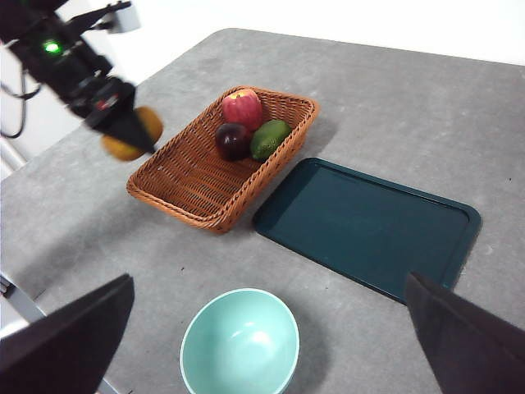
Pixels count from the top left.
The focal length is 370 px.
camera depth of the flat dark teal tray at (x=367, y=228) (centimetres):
48.8
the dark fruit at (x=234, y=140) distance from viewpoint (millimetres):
580
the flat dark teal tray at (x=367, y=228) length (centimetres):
27.2
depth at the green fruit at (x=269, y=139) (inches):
22.4
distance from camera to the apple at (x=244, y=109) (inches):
24.2
